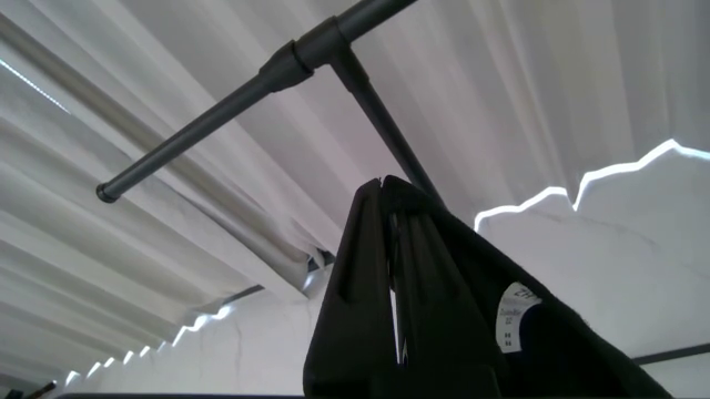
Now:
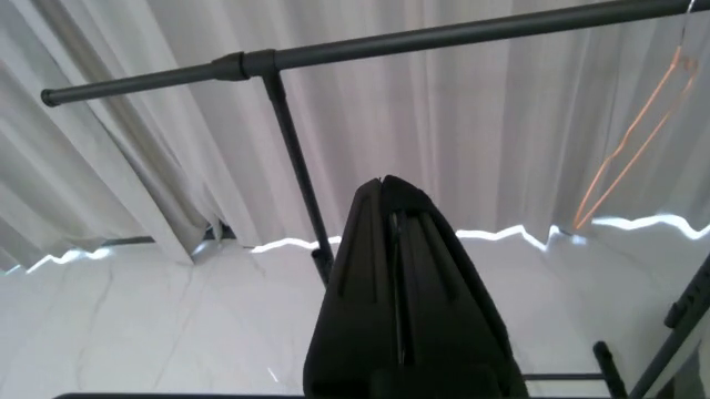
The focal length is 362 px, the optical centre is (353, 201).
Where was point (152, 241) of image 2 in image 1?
[262, 288]
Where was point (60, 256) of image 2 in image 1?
[192, 324]
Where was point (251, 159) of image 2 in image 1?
[327, 177]
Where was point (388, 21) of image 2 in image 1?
out of view
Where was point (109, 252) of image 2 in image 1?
[230, 309]
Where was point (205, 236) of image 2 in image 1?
[309, 268]
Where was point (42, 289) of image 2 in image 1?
[188, 359]
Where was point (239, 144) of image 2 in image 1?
[311, 166]
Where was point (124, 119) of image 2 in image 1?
[198, 182]
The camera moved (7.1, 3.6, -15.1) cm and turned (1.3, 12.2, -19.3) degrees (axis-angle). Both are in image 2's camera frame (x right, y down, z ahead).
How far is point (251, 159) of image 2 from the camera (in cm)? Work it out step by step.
Same point in image 1: (327, 177)
Lens distortion: small
Corrected for the turn = (327, 177) rotated by (-1.3, -12.2, 19.3) degrees = (257, 164)
Disparity in x = 257 - 251 = 6 px, too small to triangulate
Depth ≈ 145.6 cm
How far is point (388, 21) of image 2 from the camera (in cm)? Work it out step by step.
Same point in image 1: out of view, so can't triangulate
Depth ≈ 106.5 cm
